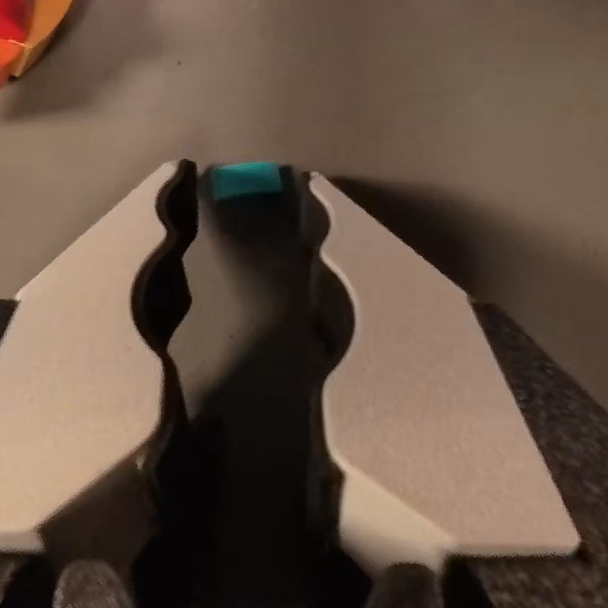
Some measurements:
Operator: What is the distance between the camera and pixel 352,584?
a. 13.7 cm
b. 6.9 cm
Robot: a
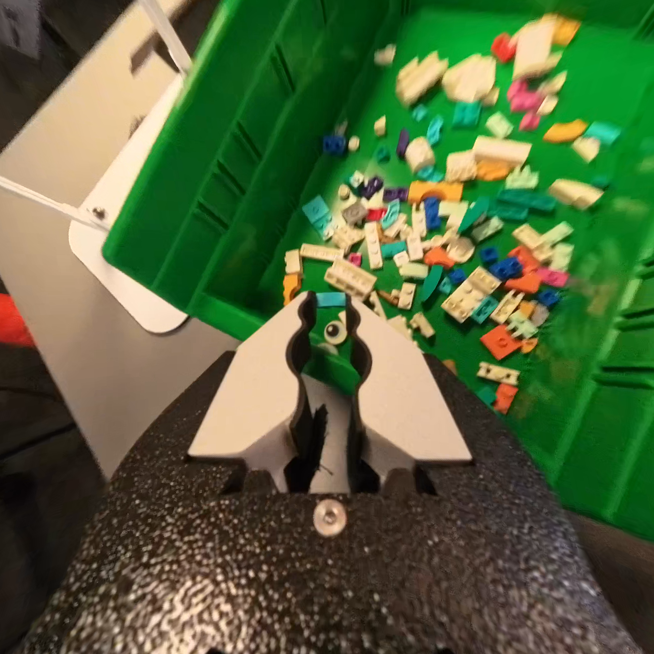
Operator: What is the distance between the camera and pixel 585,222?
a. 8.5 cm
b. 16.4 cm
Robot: b
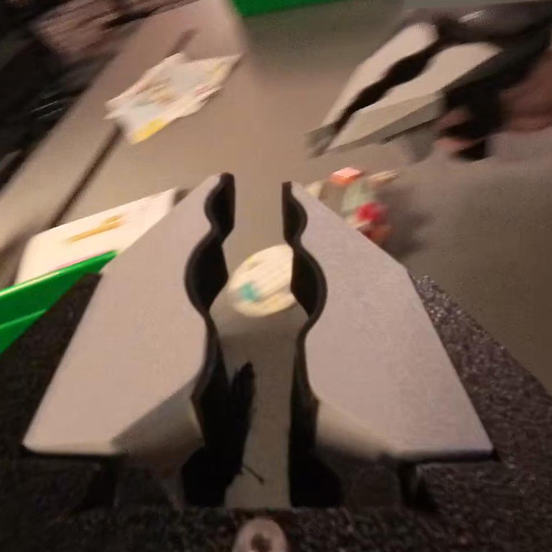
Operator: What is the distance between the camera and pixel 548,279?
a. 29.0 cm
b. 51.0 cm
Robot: a
